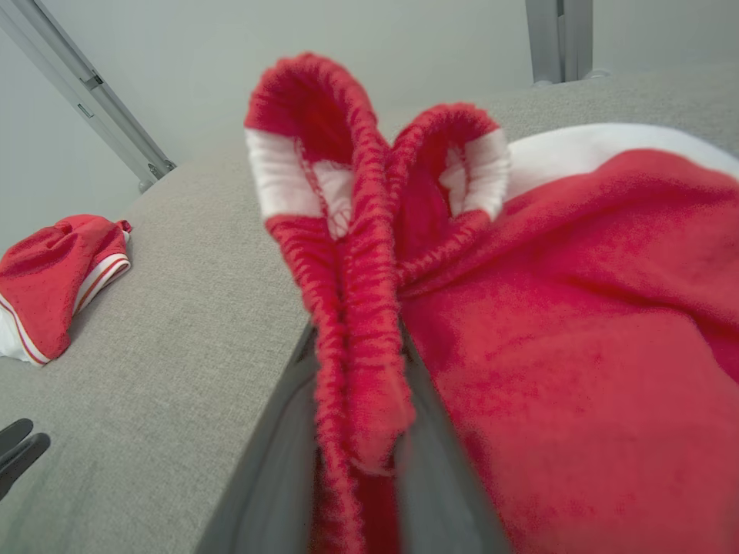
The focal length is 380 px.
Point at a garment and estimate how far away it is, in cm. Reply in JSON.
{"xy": [59, 266], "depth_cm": 33.0}
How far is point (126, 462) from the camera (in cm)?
21.0
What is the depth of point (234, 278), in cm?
26.9
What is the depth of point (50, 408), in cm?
27.9
